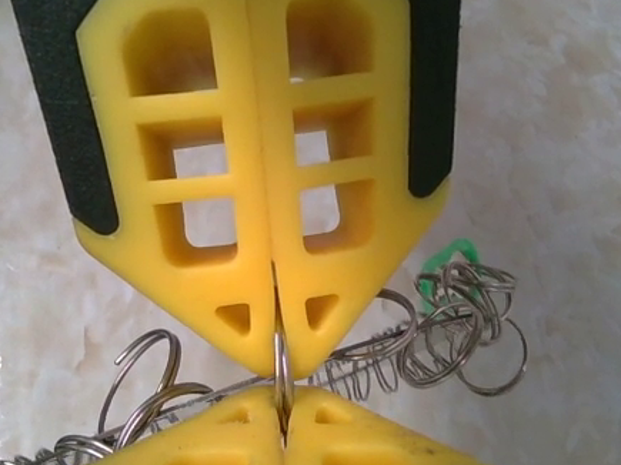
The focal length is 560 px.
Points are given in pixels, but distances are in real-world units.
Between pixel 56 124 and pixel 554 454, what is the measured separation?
1.176 feet

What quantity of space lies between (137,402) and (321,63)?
271mm

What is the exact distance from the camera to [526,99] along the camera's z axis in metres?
0.455

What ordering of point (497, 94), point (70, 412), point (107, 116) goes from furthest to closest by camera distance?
1. point (497, 94)
2. point (70, 412)
3. point (107, 116)

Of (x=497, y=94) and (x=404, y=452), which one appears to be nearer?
(x=404, y=452)

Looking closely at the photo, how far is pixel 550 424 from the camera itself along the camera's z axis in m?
0.351

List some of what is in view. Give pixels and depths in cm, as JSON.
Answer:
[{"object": "green key", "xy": [450, 256], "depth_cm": 38.5}]

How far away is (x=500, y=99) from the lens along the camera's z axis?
0.450 m

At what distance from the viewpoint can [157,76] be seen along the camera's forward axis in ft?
0.261

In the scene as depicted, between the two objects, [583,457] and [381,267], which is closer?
[381,267]

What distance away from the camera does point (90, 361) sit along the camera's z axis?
316mm

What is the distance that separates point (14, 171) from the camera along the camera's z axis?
352 millimetres

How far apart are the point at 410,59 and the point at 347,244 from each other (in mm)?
28

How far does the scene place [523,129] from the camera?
0.442 m

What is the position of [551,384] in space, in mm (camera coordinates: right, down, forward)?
(151, 95, 362)

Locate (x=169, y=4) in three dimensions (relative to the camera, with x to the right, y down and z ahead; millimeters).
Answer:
(-17, -27, 65)

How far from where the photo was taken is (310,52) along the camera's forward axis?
8.7cm
